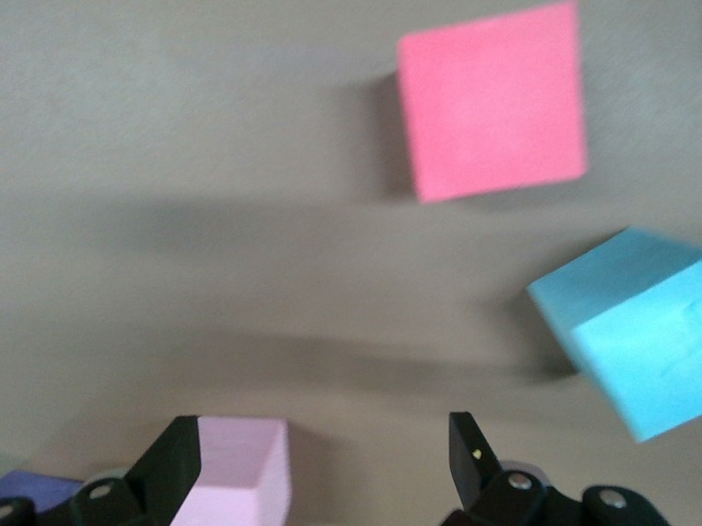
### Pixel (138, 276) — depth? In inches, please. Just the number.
9.5

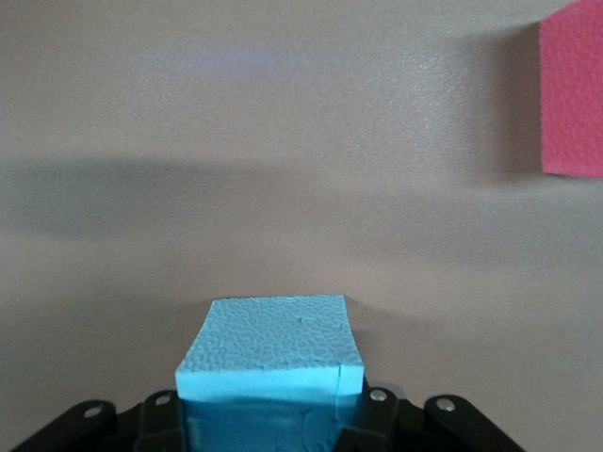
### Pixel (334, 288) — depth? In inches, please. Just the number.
6.5

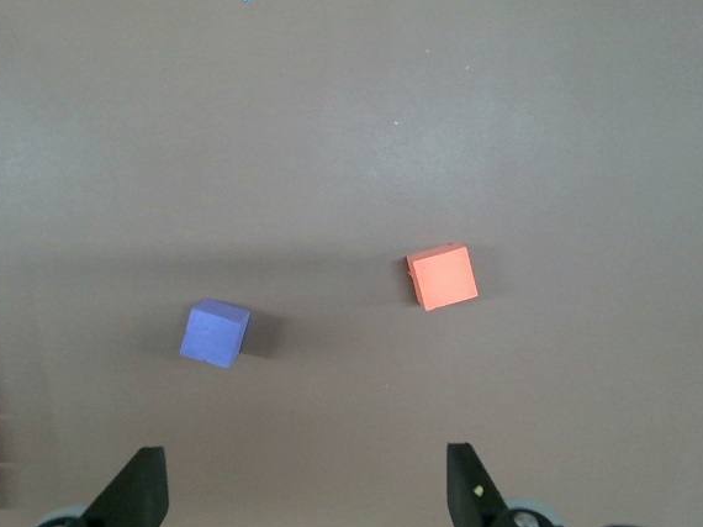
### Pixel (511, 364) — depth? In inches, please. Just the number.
24.0

